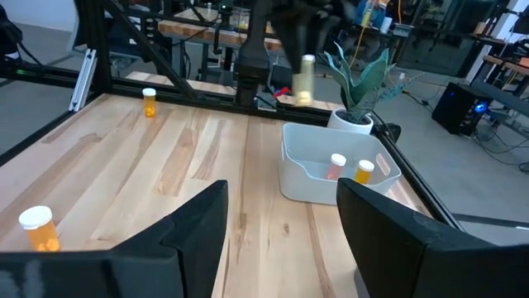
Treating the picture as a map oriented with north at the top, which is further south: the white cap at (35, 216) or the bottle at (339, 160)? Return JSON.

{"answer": "the white cap"}

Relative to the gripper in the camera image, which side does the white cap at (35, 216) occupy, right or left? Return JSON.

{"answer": "left"}

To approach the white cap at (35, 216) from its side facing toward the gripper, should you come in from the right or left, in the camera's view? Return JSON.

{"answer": "right"}

